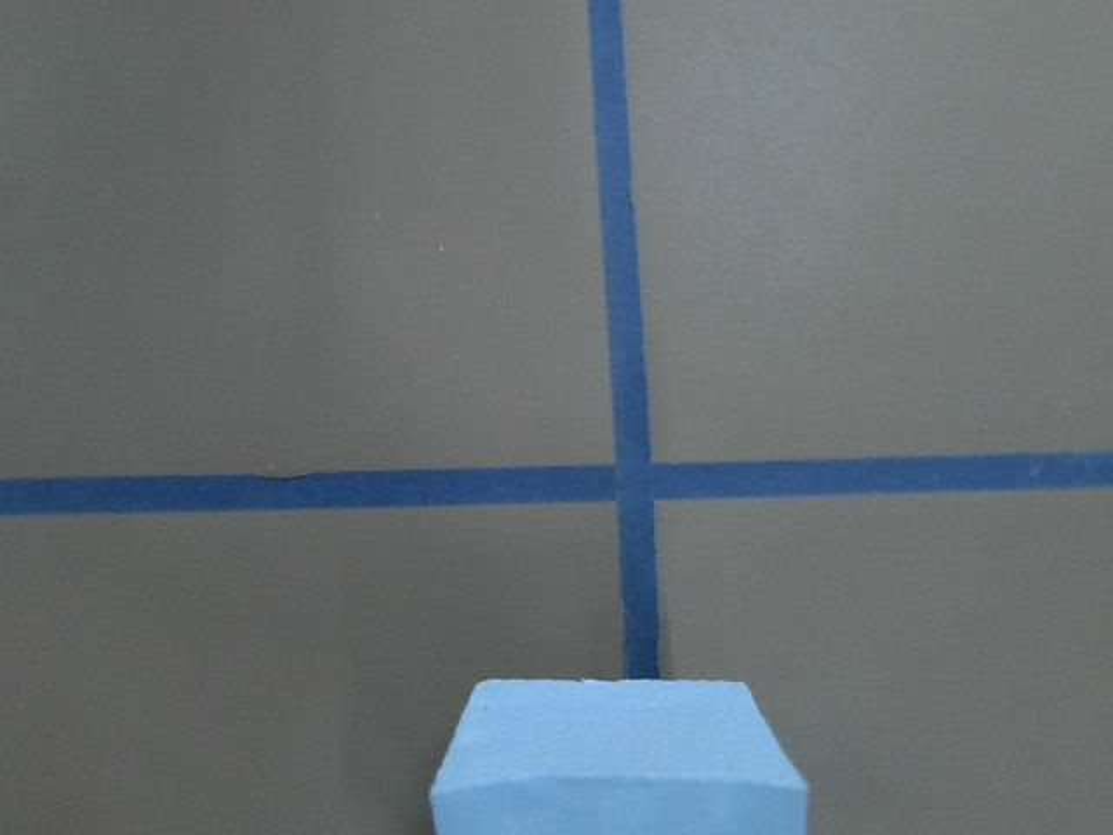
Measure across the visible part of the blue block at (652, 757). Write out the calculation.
Physical size ~ 5.6 cm
Opposite edges: (446, 757), (785, 757)
Size in the image = 785 - 446 = 339 px
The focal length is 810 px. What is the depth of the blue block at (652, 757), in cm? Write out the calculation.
Depth = focal length * physical size / size in the image = 810 * 5.6 / 339 = 13.4 cm
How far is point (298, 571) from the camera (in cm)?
21.5
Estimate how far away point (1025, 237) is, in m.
0.230
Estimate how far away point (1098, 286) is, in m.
0.228
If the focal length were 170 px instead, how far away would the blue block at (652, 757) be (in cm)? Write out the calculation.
Depth = focal length * physical size / size in the image = 170 * 5.6 / 339 = 2.8 cm
